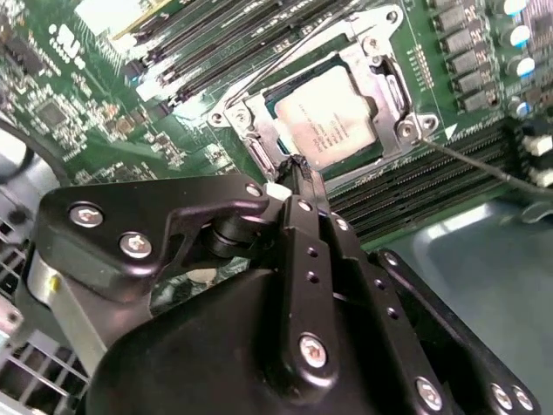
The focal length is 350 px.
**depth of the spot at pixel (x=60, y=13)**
15.3 cm

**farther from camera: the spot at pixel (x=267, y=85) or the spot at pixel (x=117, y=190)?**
the spot at pixel (x=267, y=85)

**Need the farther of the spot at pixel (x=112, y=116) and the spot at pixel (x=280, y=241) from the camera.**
the spot at pixel (x=112, y=116)

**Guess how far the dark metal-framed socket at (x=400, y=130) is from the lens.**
17.5 cm

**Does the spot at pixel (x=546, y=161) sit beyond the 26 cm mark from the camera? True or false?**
false

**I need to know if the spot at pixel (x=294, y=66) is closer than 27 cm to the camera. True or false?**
true

